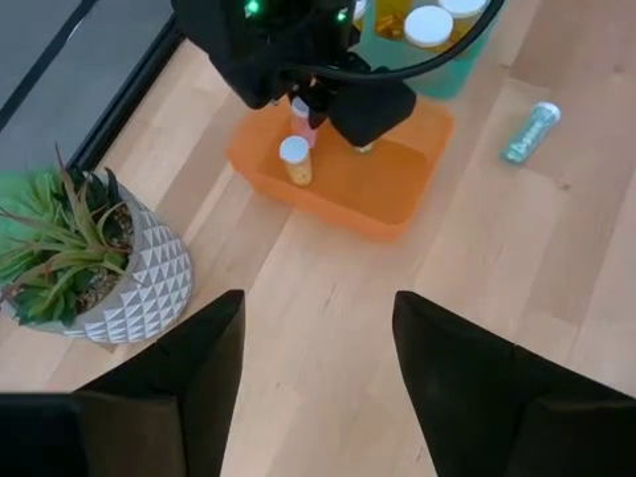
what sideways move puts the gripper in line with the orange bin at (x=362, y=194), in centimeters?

right 7.5 cm

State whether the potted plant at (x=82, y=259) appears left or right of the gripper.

left

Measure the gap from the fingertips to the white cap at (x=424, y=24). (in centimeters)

41.3 cm

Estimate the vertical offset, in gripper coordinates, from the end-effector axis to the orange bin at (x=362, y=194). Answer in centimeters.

down 4.9 cm

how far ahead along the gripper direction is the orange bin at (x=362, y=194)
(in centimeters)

34.0 cm

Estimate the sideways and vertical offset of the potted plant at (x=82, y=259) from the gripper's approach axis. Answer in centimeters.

left 14.9 cm, down 5.9 cm

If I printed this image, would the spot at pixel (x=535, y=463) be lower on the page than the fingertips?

yes

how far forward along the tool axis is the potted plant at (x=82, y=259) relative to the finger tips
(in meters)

0.182 m

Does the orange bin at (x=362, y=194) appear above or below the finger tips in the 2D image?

above

